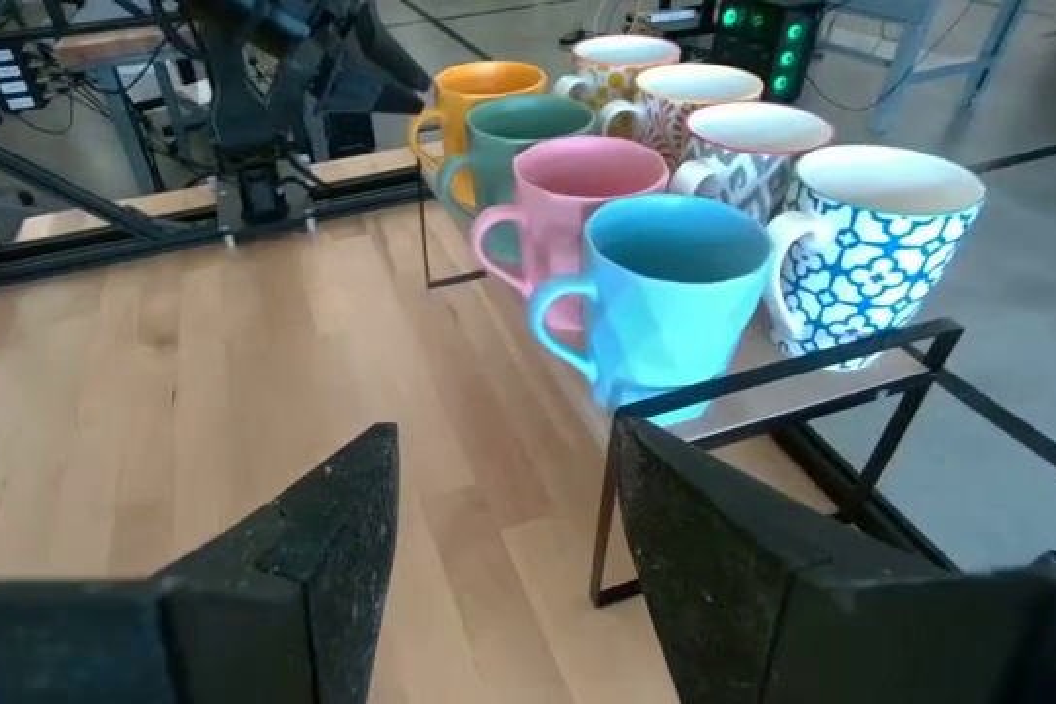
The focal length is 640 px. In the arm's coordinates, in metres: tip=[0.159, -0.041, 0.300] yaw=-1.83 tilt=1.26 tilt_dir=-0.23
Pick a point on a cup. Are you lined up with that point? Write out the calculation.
Cup: pixel (575, 173)
Where the gripper would land, going straight down: below the picture
Offset right in the picture ≈ 0.064 m
Offset up in the picture ≈ 0.306 m
Picture right, in the arm's axes = (cos(yaw), sin(yaw)) = (cos(-1.83), sin(-1.83)) = (-0.256, -0.967)
Picture up, in the arm's axes = (-sin(yaw), cos(yaw)) = (0.967, -0.256)
Move = offset right × picture right + offset up × picture up = 0.064 × (-0.256, -0.967) + 0.306 × (0.967, -0.256) = (0.280, -0.140) m
New position = tip + move = (0.159, -0.041) + (0.280, -0.140) = (0.439, -0.181) m
Distance to move = √(0.280² + (-0.140)²) = 0.313 m
Lined up (within 0.02 m)? 0.313 ≥ 0.02, so no
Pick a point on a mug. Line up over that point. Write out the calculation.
Mug: pixel (667, 284)
Where the gripper would land, going straight down: below the picture
Offset right in the picture ≈ 0.081 m
Offset up in the picture ≈ 0.164 m
Picture right, in the arm's axes = (cos(yaw), sin(yaw)) = (cos(-1.83), sin(-1.83)) = (-0.256, -0.967)
Picture up, in the arm's axes = (-sin(yaw), cos(yaw)) = (0.967, -0.256)
Move = offset right × picture right + offset up × picture up = 0.081 × (-0.256, -0.967) + 0.164 × (0.967, -0.256) = (0.138, -0.120) m
New position = tip + move = (0.159, -0.041) + (0.138, -0.120) = (0.297, -0.161) m
Distance to move = √(0.138² + (-0.120)²) = 0.183 m
Lined up already (within 0.02 m)? 0.183 ≥ 0.02, so no
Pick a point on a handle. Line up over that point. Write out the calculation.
Handle: pixel (564, 286)
Where the gripper would land, going straight down: below the picture
Offset right in the picture ≈ 0.039 m
Offset up in the picture ≈ 0.184 m
Picture right, in the arm's axes = (cos(yaw), sin(yaw)) = (cos(-1.83), sin(-1.83)) = (-0.256, -0.967)
Picture up, in the arm's axes = (-sin(yaw), cos(yaw)) = (0.967, -0.256)
Move = offset right × picture right + offset up × picture up = 0.039 × (-0.256, -0.967) + 0.184 × (0.967, -0.256) = (0.168, -0.085) m
New position = tip + move = (0.159, -0.041) + (0.168, -0.085) = (0.327, -0.126) m
Distance to move = √(0.168² + (-0.085)²) = 0.188 m
Lined up already (within 0.02 m)? 0.188 ≥ 0.02, so no
